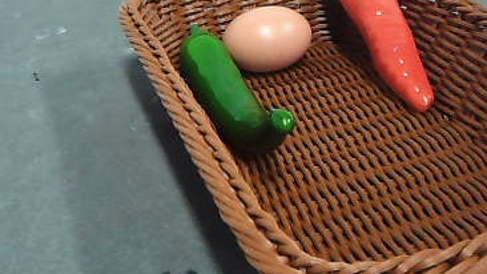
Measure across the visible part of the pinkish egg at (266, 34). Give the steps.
Actual span ≈ 4.6 cm
Endpoints: (251, 8), (287, 67)
Span in the image = sqrt((287 - 251)^2 + (67 - 8)^2) = 69 px
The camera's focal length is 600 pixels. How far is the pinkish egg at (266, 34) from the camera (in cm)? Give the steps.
Distance from the camera = focal length * actual span / span in the image = 600 * 4.6 / 69 = 40.0 cm
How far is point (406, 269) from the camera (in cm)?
19.1
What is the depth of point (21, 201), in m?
0.34
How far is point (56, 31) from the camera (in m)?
0.54
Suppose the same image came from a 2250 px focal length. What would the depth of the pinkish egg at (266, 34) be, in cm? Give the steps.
Distance from the camera = focal length * actual span / span in the image = 2250 * 4.6 / 69 = 150.0 cm
